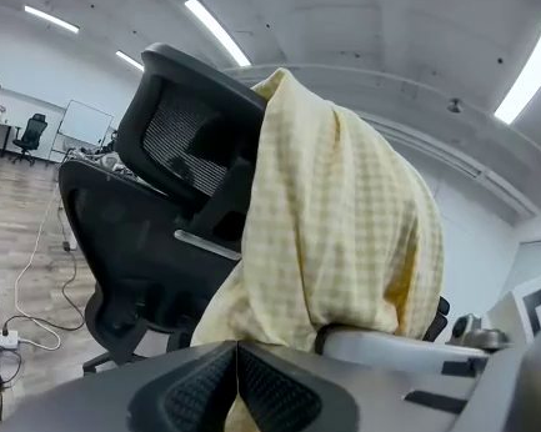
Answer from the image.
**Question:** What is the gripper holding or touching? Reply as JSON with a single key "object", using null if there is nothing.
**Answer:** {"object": "yellow and white checked cloth"}

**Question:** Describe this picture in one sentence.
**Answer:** A pale yellow checked cloth hangs in front of black office chairs in a white room with a wood-look floor and bright ceiling lights.

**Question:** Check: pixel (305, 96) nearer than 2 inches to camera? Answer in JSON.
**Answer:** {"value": false}

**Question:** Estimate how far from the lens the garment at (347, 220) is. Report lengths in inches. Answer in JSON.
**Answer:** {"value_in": 3.6}

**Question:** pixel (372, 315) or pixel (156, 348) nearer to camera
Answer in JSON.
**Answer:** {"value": "pixel (372, 315)"}

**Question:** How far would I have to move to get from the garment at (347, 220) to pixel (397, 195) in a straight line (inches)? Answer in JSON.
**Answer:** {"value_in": 1.4}

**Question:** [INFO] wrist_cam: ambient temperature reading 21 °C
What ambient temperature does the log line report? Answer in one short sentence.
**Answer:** The ambient temperature is 21 °C.

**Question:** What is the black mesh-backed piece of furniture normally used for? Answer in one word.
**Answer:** Sitting

